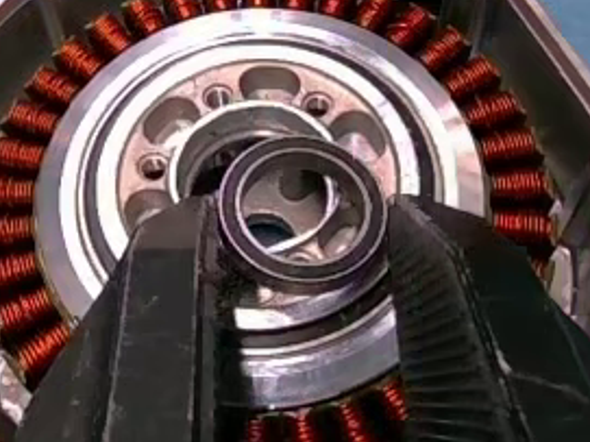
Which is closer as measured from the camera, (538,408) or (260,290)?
(538,408)

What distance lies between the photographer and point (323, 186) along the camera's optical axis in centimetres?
10.9

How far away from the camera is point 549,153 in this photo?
0.399 feet

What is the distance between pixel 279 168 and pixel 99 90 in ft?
0.102

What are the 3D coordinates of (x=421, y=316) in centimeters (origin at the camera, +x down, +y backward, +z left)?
(0.9, -8.9, -1.2)

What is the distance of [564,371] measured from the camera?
0.071m

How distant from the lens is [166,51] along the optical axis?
123 mm

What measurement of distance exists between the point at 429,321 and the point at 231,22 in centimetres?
5.9

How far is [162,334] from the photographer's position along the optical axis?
7.0cm

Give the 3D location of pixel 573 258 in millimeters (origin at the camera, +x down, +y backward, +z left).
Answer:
(5, -116, -36)

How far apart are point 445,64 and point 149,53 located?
0.043 meters

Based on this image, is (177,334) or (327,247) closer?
(177,334)

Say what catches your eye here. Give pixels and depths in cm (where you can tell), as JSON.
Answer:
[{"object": "housing", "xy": [103, 131], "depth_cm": 11.6}, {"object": "small metal ring", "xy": [301, 151]}]

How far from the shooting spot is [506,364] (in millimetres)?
71

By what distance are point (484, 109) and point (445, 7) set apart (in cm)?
2.0

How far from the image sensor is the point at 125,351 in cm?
6.9

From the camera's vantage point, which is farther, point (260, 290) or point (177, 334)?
point (260, 290)

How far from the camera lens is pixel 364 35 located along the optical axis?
4.92 inches
